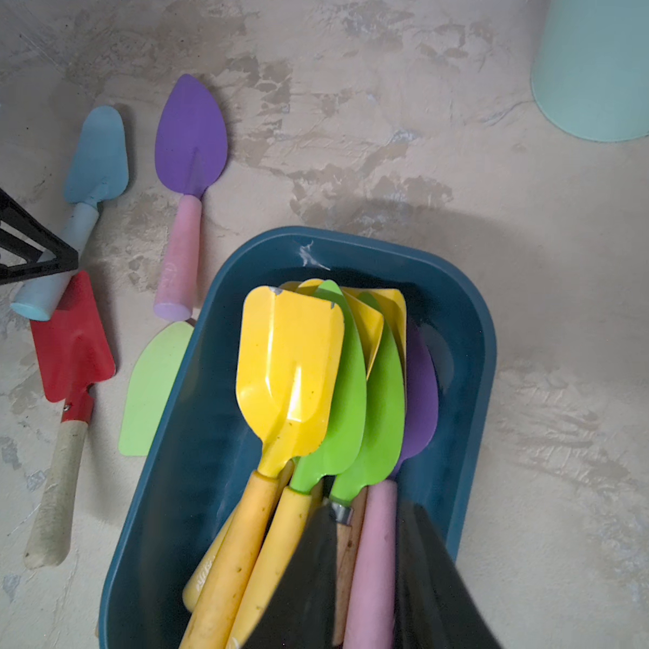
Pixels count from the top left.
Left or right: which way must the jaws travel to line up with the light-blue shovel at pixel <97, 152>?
Left
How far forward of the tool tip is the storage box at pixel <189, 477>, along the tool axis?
Approx. 98 millimetres
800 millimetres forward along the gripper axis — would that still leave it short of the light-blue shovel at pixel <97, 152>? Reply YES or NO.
NO
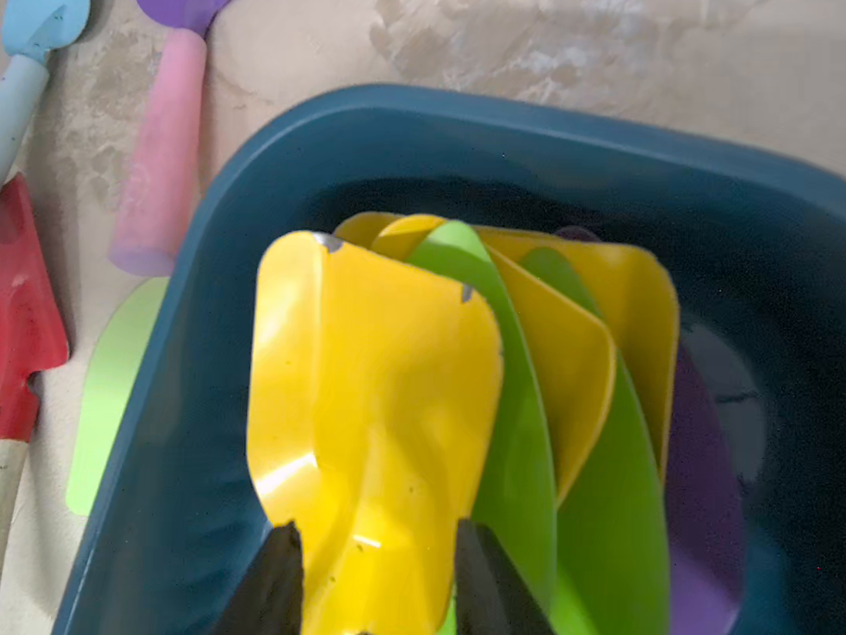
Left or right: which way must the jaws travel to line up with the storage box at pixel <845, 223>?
Right
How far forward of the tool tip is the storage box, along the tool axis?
Approx. 15 millimetres
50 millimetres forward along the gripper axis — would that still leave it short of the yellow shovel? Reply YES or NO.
NO
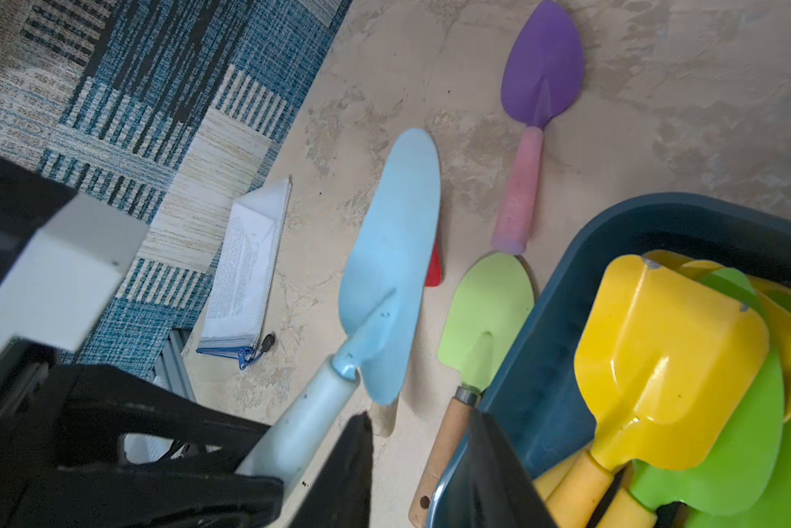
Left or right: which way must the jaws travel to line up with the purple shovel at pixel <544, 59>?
Right
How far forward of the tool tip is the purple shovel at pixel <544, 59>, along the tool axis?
Approx. 295 millimetres
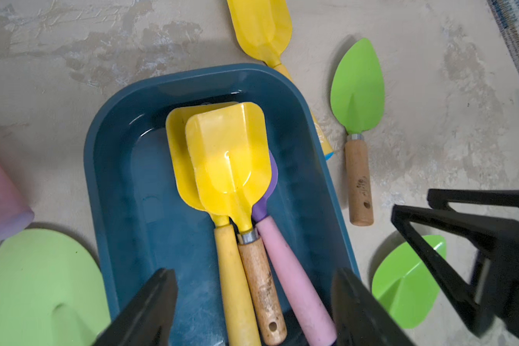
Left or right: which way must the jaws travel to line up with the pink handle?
Right
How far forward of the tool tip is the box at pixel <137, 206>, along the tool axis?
Approx. 105 millimetres
